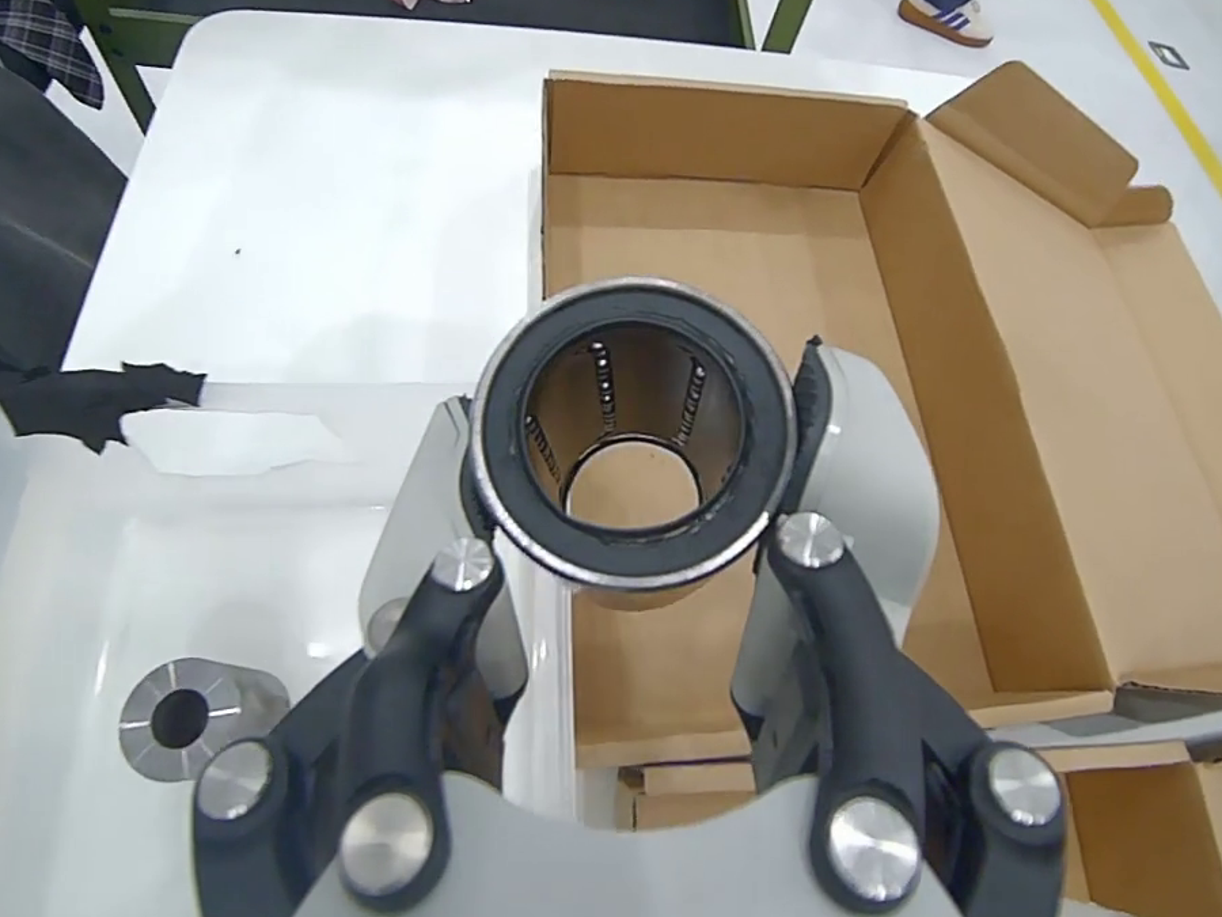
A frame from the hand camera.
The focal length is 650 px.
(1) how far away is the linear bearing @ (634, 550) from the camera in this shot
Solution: The linear bearing @ (634, 550) sits about 10.1 centimetres away.
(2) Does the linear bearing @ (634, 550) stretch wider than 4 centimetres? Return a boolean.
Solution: True
